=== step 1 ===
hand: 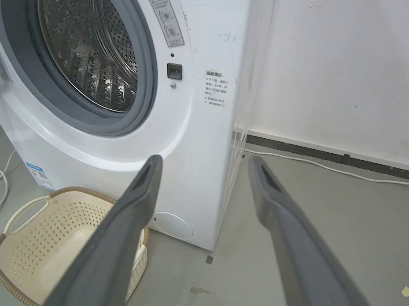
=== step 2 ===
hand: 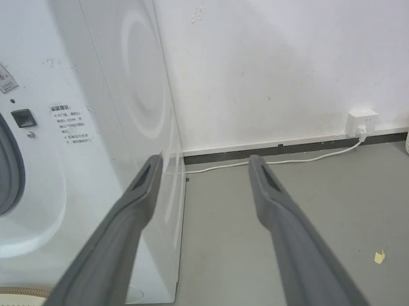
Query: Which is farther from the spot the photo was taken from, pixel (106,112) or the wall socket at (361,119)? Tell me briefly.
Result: I'd go with the wall socket at (361,119).
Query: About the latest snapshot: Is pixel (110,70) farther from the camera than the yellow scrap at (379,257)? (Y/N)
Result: N.
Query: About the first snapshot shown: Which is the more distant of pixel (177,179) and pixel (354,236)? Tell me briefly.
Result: Pixel (354,236) is more distant.
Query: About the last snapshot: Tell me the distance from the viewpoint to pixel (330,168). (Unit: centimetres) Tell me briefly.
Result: Somewhere near 79 centimetres.
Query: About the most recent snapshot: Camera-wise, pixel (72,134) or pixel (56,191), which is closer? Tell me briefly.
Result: Closer: pixel (72,134)
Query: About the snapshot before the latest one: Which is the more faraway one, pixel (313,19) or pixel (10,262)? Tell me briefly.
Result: Pixel (313,19), I'd say.
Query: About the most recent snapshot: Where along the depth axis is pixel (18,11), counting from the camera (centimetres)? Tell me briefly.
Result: 17 centimetres, roughly.
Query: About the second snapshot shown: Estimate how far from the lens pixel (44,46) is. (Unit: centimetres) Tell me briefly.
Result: Its depth is about 19 centimetres.
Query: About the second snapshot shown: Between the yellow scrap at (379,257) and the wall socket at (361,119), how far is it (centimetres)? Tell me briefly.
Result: Around 49 centimetres.
